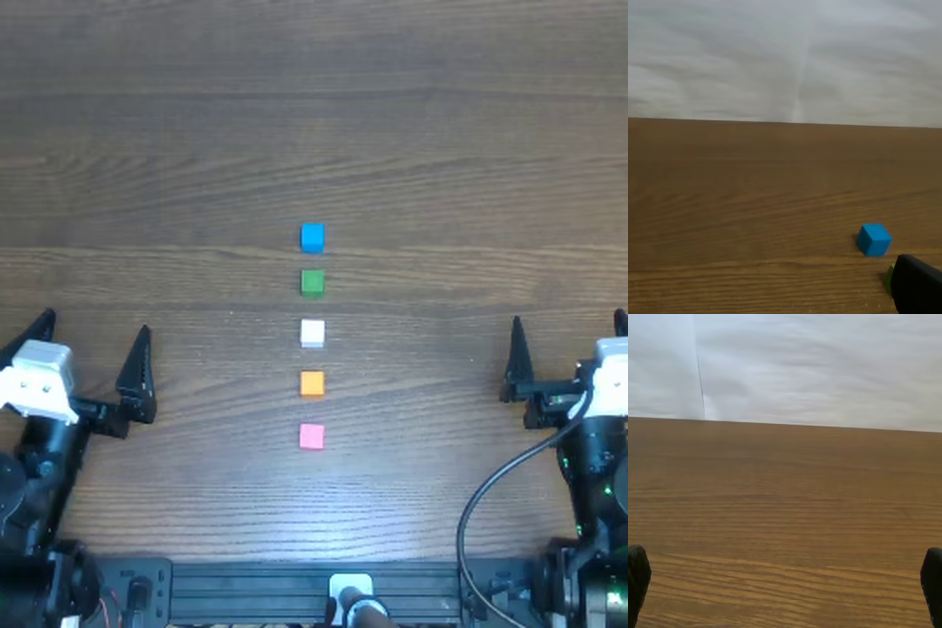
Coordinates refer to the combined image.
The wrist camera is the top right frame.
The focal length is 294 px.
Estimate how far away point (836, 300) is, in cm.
29.4
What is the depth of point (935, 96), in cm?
71.6
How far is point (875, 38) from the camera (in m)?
0.611
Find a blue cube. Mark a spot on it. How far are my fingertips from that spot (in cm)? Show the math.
Where the fingertips would meet: pixel (747, 272), depth ≈ 9.6 cm
Blue cube: pixel (873, 239), depth ≈ 33.8 cm
Forward = object depth - fingertip depth = 33.8 - 9.6 = 24.2 cm
Right of the fingertips ≈ 14.6 cm
Down from the fingertips ≈ 5.2 cm
Straight-line distance = √(forward² + right² + down²) = √(24.2² + 14.6² + 5.2²) = 28.7 cm
